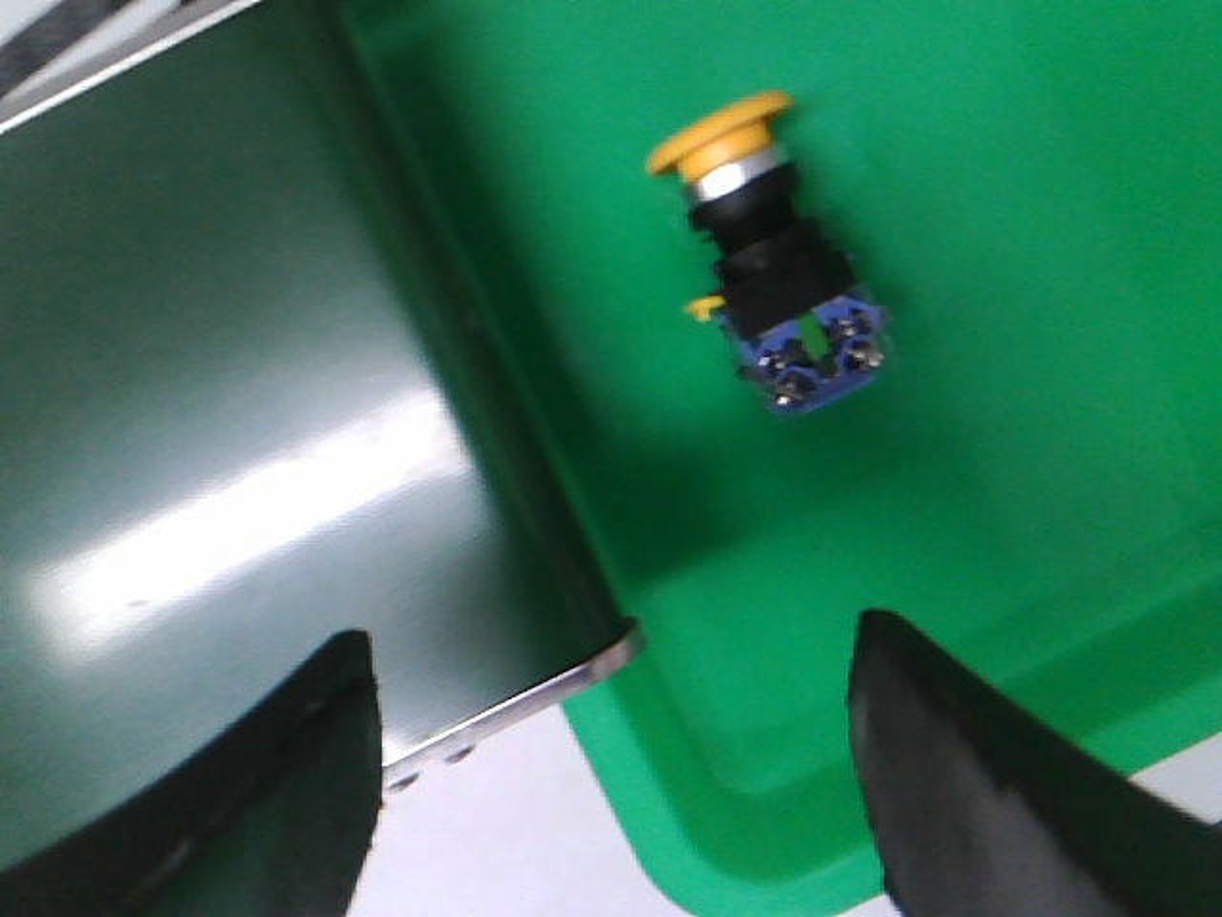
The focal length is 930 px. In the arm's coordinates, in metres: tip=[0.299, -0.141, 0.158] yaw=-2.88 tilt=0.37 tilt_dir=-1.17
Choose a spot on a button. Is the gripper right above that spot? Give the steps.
Button: at (776, 256)
Where the gripper would land: (647, 553)
Error right in the picture ≈ 0.035 m
Error up in the picture ≈ 0.076 m
Picture right, in the arm's axes = (cos(yaw), sin(yaw)) = (cos(-2.88), sin(-2.88)) = (-0.966, -0.259)
Picture up, in the arm's axes = (-sin(yaw), cos(yaw)) = (0.259, -0.966)
Move = error right * picture right + error up * picture up = 0.035 * (-0.966, -0.259) + 0.076 * (0.259, -0.966) = (-0.014, -0.082) m
Target = tip + move = (0.299, -0.141) + (-0.014, -0.082) = (0.285, -0.223) m
Distance to move = sqrt((-0.014)^2 + (-0.082)^2) = 0.083 m
Lined up (within 0.02 m)? 0.083 >= 0.02, so no
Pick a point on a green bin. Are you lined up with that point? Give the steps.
Green bin: at (1070, 478)
Where the gripper would land: (647, 553)
Error right in the picture ≈ 0.116 m
Error up in the picture ≈ 0.017 m
Picture right, in the arm's axes = (cos(yaw), sin(yaw)) = (cos(-2.88), sin(-2.88)) = (-0.966, -0.259)
Picture up, in the arm's axes = (-sin(yaw), cos(yaw)) = (0.259, -0.966)
Move = error right * picture right + error up * picture up = 0.116 * (-0.966, -0.259) + 0.017 * (0.259, -0.966) = (-0.108, -0.046) m
Target = tip + move = (0.299, -0.141) + (-0.108, -0.046) = (0.191, -0.187) m
Distance to move = sqrt((-0.108)^2 + (-0.046)^2) = 0.117 m
Lined up (within 0.02 m)? 0.117 >= 0.02, so no
